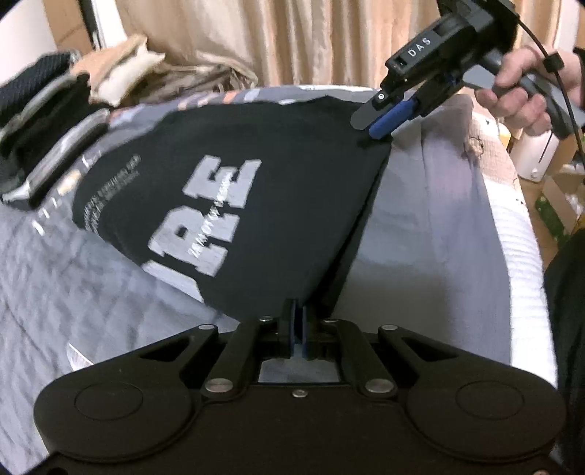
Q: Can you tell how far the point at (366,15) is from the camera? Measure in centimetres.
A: about 63.8 centimetres
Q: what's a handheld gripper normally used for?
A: Grasping and moving things
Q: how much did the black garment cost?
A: Can't tell the garment's price from the photo.
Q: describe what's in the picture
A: A dark piece of clothing with white markings lies on a grey fabric surface between two black grippers, one of them held by a person's hand at the top right, with a stack of folded dark fabric at the upper left.
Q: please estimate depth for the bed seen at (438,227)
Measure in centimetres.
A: about 21.7 centimetres
